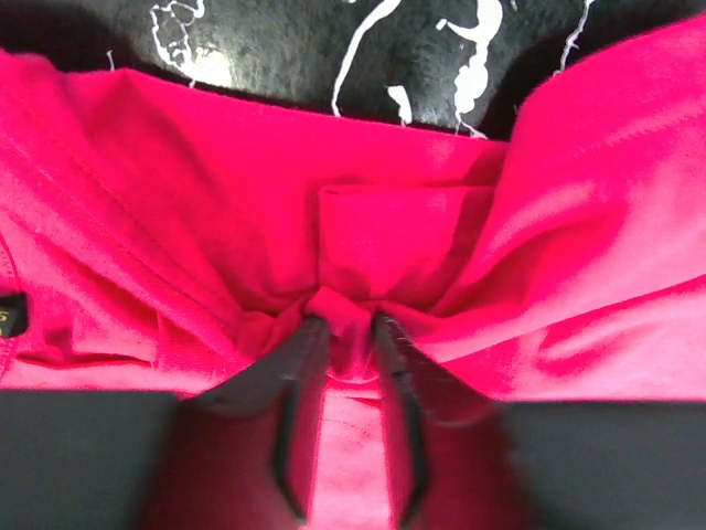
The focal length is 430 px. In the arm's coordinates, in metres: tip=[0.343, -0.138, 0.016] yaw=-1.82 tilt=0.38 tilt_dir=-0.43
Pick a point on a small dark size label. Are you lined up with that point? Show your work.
Small dark size label: at (13, 306)
Going straight down, the gripper lands at: (349, 324)
Offset right in the picture ≈ -0.106 m
Offset up in the picture ≈ 0.013 m
Picture right, in the arm's axes = (cos(yaw), sin(yaw)) = (cos(-1.82), sin(-1.82)) = (-0.247, -0.969)
Picture up, in the arm's axes = (-sin(yaw), cos(yaw)) = (0.969, -0.247)
Move = offset right × picture right + offset up × picture up = -0.106 × (-0.247, -0.969) + 0.013 × (0.969, -0.247) = (0.039, 0.100) m
Goal = tip + move = (0.343, -0.138) + (0.039, 0.100) = (0.382, -0.038) m
Distance to move = √(0.039² + 0.100²) = 0.107 m
Lined up (within 0.02 m)? 0.107 ≥ 0.02, so no
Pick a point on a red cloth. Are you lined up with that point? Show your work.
Red cloth: at (180, 221)
Going straight down, the gripper lands at: (349, 324)
Offset right in the picture ≈ -0.050 m
Offset up in the picture ≈ 0.040 m
Picture right, in the arm's axes = (cos(yaw), sin(yaw)) = (cos(-1.82), sin(-1.82)) = (-0.247, -0.969)
Picture up, in the arm's axes = (-sin(yaw), cos(yaw)) = (0.969, -0.247)
Move = offset right × picture right + offset up × picture up = -0.050 × (-0.247, -0.969) + 0.040 × (0.969, -0.247) = (0.051, 0.039) m
Goal = tip + move = (0.343, -0.138) + (0.051, 0.039) = (0.394, -0.099) m
Distance to move = √(0.051² + 0.039²) = 0.064 m
Lined up (within 0.02 m)? 0.064 ≥ 0.02, so no
